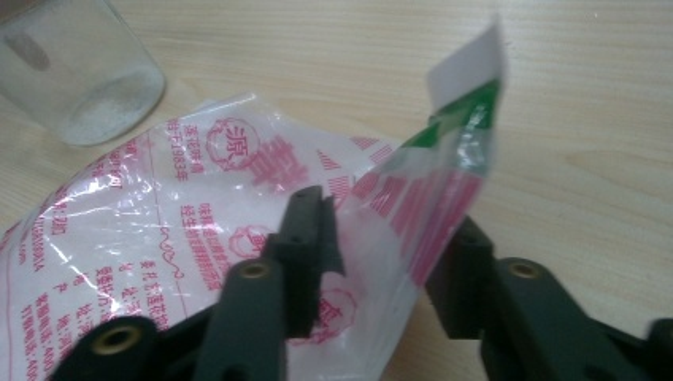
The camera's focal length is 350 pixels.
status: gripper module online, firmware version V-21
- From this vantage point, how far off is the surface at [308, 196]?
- approximately 3.8 inches
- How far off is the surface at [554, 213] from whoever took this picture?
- approximately 5.2 inches
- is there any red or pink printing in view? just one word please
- yes
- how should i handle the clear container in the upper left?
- grip it gently but securely around its sides, since it looks like glass and could break.
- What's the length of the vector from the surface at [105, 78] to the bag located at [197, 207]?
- approximately 4.0 inches
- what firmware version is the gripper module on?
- version V-21
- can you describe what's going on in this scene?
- a black gripper is reaching toward a crinkly plastic bag with pinkish-red printing and a bit of green near one end. the bag is on a light wood-look surface, and a clear glass container sits off to the upper left.
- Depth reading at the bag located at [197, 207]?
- approximately 6.4 inches
